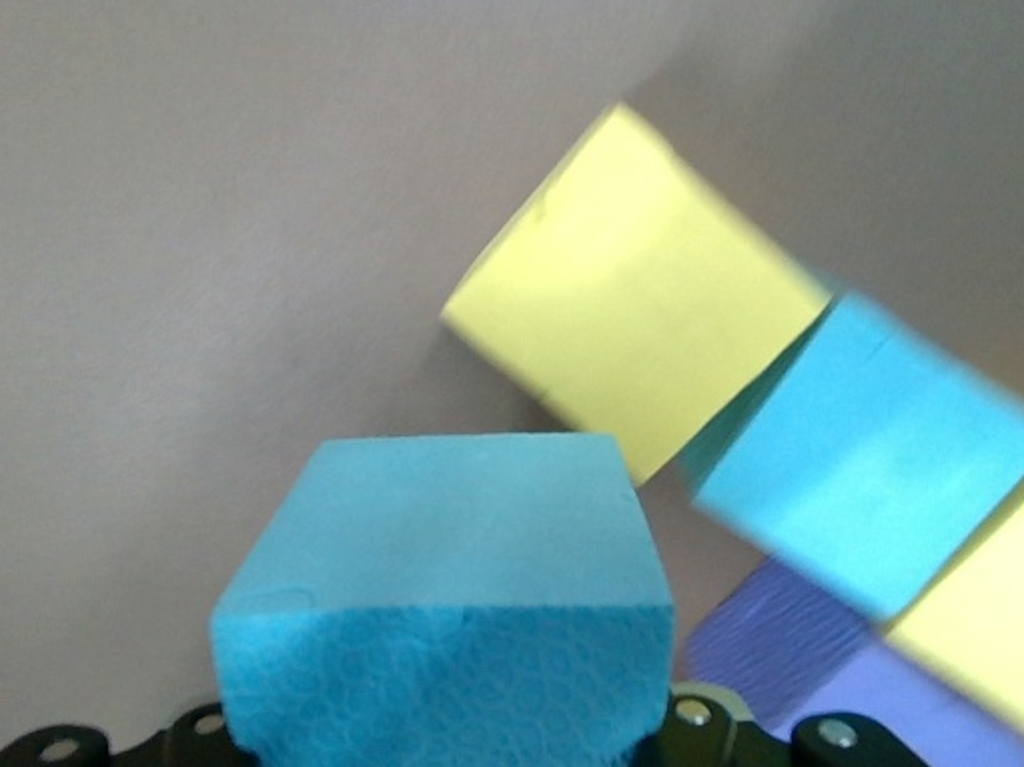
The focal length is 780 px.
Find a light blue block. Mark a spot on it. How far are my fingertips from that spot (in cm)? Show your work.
Where the fingertips would meet: pixel (470, 635), depth ≈ 16.4 cm
Light blue block: pixel (443, 625), depth ≈ 9.8 cm
Ahead = object depth - fingertip depth = 9.8 - 16.4 = -6.6 cm
Right of the fingertips ≈ 0.1 cm
Down from the fingertips ≈ -2.5 cm
Straight-line distance = sqrt(ahead^2 + right^2 + down^2) = sqrt((-6.6)^2 + 0.1^2 + (-2.5)^2) = 7.1 cm
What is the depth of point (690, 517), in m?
0.252
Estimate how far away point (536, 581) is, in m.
0.103
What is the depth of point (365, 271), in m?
0.235
